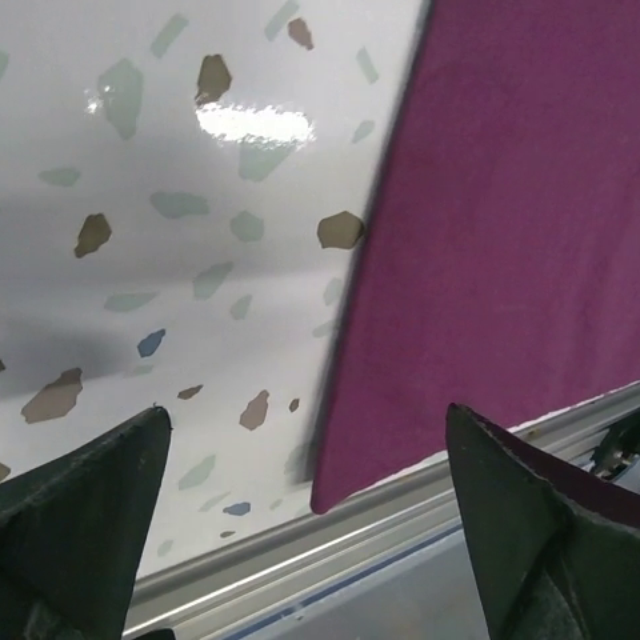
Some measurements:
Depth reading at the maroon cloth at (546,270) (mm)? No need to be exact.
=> roughly 252 millimetres
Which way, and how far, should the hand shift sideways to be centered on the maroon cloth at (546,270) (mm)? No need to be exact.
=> right by 111 millimetres
